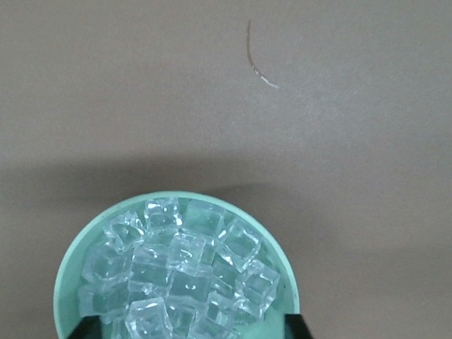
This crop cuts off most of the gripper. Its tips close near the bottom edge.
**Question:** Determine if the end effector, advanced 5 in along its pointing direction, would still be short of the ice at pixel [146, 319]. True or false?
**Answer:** false

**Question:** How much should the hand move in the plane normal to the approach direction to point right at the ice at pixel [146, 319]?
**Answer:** You'd move 3.1 cm to the left and 2.1 cm down.

